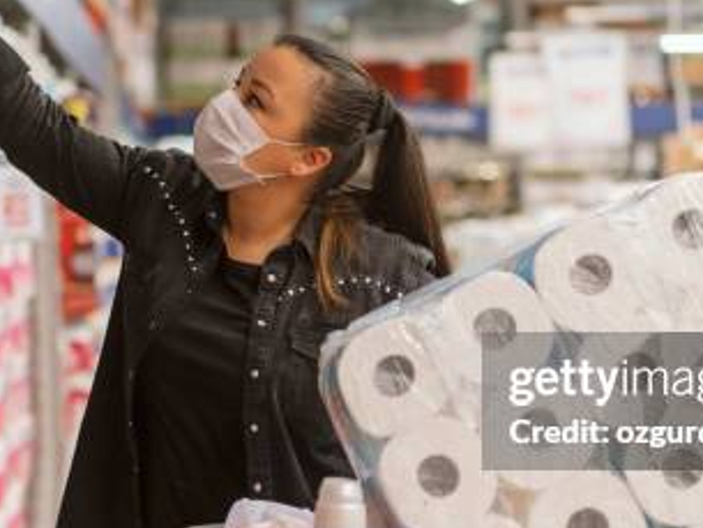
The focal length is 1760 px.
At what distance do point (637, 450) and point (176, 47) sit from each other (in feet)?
46.2

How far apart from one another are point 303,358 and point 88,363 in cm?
473

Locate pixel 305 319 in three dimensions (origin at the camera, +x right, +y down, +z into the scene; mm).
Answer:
(-71, 85, 2727)

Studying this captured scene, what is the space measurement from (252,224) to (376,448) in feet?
3.51

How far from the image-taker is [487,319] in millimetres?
1820

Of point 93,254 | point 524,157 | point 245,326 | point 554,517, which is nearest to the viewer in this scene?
point 554,517

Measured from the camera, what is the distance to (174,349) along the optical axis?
273 cm

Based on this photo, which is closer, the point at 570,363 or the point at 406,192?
the point at 570,363

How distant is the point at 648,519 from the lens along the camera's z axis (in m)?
1.80

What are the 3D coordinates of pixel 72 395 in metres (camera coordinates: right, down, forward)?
(-1.14, 0.54, 7.21)

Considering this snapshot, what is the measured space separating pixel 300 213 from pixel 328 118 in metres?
0.17

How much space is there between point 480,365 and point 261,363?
0.92m

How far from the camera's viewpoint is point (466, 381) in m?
1.81

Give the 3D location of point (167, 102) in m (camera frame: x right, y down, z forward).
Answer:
(-1.64, -1.43, 15.64)

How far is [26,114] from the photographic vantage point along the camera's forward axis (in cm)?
269

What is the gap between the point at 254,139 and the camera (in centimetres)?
274

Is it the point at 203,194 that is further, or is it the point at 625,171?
the point at 625,171

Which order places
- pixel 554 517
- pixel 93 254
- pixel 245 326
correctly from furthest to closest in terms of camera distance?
pixel 93 254
pixel 245 326
pixel 554 517

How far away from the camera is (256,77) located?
9.10 feet

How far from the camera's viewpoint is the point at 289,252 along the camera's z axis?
109 inches

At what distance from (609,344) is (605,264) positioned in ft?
0.27

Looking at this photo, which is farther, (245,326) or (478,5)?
(478,5)

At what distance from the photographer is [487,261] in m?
1.89
